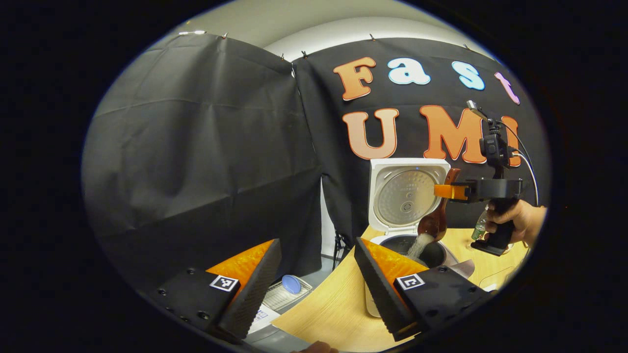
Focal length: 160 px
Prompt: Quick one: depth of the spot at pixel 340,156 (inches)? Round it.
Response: roughly 39 in

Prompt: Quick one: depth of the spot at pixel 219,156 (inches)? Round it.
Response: roughly 18 in

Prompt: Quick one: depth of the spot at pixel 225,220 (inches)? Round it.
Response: roughly 18 in

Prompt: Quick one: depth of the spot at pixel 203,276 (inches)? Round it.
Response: roughly 2 in

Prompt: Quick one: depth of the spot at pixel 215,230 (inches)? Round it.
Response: roughly 16 in

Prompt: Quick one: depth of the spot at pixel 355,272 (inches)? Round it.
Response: roughly 16 in

